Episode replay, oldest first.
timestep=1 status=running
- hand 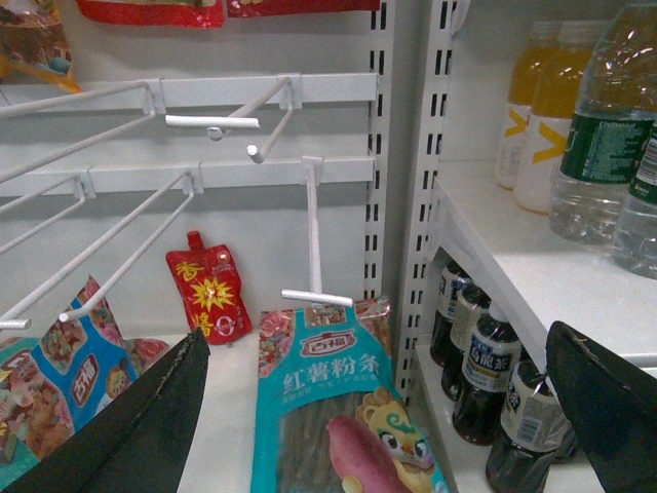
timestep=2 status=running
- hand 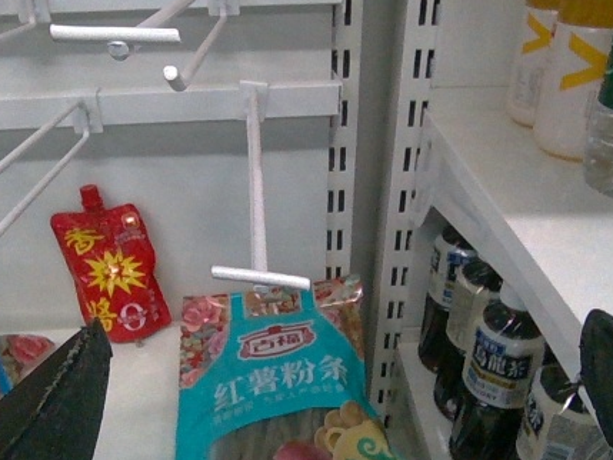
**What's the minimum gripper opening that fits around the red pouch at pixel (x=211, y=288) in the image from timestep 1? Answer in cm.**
roughly 9.0 centimeters

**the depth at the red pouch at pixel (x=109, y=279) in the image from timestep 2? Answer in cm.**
About 59.8 centimeters.

